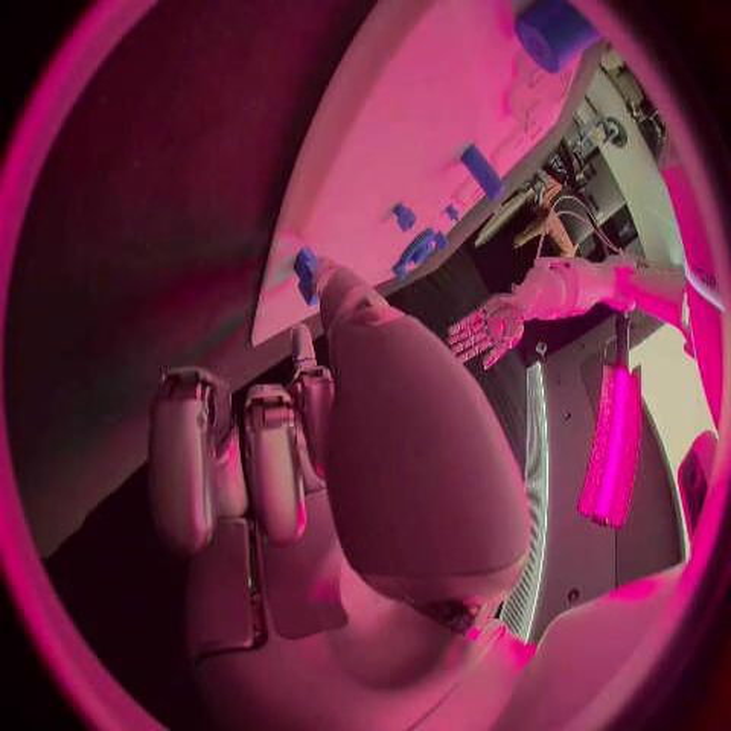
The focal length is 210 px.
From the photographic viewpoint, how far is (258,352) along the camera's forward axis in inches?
8.26

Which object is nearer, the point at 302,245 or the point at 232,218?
the point at 232,218

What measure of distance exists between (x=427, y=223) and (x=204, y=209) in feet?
0.813

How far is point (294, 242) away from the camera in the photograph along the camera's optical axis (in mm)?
108

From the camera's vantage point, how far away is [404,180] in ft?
0.371

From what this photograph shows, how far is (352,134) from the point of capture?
64 millimetres

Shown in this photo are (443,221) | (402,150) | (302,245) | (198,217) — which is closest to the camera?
(198,217)

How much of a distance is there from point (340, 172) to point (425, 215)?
0.530ft

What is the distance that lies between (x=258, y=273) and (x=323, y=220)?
49mm

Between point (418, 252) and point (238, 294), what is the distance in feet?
0.795

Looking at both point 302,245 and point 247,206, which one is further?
point 302,245

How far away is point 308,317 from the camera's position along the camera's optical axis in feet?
0.756

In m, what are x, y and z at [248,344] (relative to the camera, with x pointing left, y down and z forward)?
(0.107, -0.016, 0.181)

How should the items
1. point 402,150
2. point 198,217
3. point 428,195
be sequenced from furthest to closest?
point 428,195
point 402,150
point 198,217

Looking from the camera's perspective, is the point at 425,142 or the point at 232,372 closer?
the point at 425,142

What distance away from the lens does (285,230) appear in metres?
0.095

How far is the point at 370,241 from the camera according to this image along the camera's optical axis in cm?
17.3

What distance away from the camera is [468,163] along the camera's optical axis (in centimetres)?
11.2

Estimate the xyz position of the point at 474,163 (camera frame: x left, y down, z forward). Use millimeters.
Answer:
(-85, -119, 109)

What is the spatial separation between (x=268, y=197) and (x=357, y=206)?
0.054 metres

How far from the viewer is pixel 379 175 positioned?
96 mm

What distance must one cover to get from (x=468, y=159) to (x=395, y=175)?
6.7 cm

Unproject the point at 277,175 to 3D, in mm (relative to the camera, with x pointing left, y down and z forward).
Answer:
(37, -69, 73)
